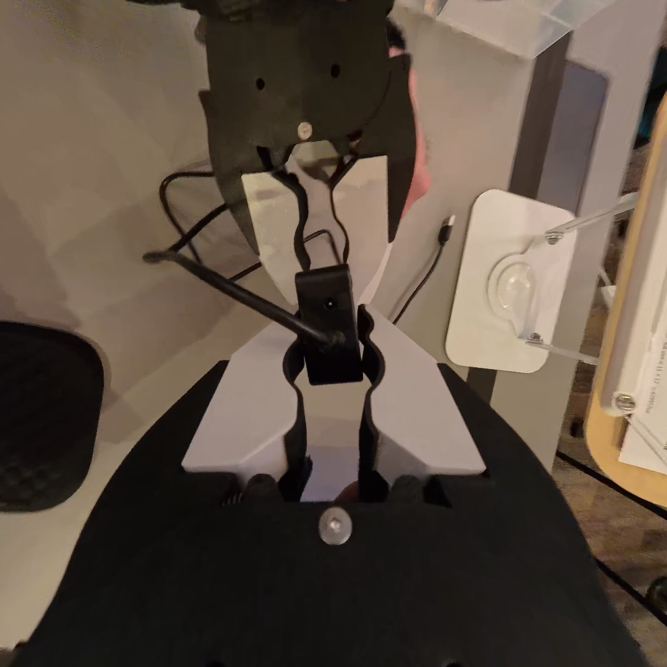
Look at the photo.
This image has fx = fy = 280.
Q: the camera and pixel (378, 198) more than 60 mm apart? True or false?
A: True
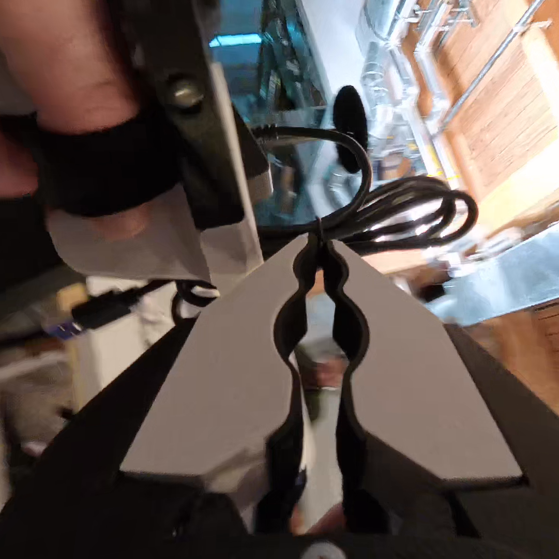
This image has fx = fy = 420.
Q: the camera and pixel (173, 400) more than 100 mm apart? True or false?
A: False
